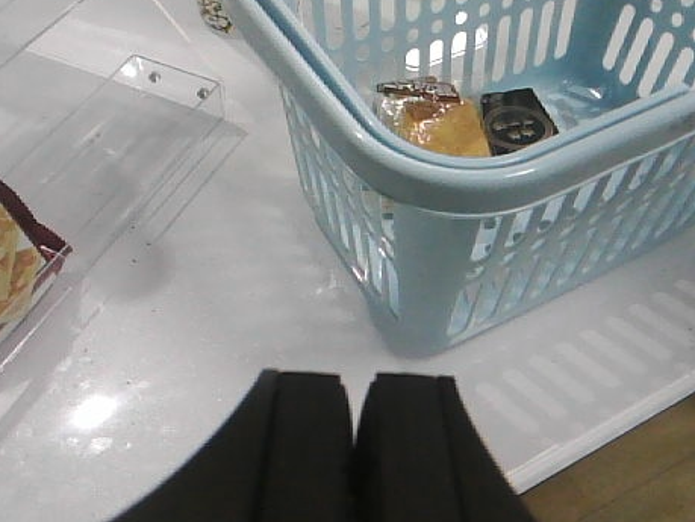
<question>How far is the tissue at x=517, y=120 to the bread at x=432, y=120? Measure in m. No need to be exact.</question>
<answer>0.08m</answer>
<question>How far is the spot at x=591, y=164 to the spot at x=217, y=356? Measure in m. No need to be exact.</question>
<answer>0.25m</answer>
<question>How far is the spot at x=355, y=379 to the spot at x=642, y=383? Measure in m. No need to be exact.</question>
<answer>0.17m</answer>
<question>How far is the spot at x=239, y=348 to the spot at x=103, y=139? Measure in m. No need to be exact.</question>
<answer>0.22m</answer>
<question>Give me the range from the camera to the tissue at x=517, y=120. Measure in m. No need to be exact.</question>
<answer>0.53m</answer>
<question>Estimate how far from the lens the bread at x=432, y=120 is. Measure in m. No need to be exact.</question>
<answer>0.48m</answer>
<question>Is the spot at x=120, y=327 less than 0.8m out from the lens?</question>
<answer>yes</answer>
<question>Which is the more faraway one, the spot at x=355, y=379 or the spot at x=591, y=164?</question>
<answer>the spot at x=355, y=379</answer>
